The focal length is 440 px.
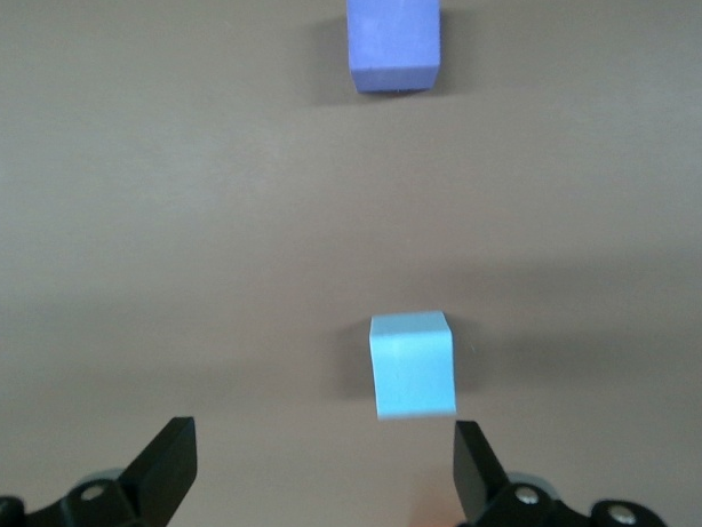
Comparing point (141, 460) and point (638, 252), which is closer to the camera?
point (141, 460)

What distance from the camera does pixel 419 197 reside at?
36.0 cm

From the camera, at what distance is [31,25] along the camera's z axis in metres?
0.363

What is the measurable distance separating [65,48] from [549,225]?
419 mm

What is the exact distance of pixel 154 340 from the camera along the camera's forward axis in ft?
1.299

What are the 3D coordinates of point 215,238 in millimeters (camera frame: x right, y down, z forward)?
(-115, -21, 378)

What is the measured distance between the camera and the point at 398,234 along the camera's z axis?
1.200 ft

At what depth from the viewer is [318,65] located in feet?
1.150

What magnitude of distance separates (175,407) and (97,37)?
1.055 feet

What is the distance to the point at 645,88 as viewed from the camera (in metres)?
0.335

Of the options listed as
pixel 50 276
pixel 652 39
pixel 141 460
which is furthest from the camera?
pixel 50 276

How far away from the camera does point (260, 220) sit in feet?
1.222

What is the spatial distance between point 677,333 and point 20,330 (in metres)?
0.575

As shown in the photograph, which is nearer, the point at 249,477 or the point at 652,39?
the point at 652,39

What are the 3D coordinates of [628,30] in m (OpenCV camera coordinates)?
(0.210, -0.177, 0.330)

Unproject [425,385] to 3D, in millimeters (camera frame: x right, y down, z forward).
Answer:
(55, 89, 321)

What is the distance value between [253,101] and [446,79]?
15.5cm

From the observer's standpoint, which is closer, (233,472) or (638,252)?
(638,252)

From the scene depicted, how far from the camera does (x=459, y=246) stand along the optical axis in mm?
363

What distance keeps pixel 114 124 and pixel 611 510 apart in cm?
41.1

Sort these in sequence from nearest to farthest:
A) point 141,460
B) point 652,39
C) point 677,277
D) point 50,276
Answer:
point 141,460 → point 652,39 → point 677,277 → point 50,276

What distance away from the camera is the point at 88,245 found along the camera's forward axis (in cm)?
38.7

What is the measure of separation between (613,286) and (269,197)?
0.294 m
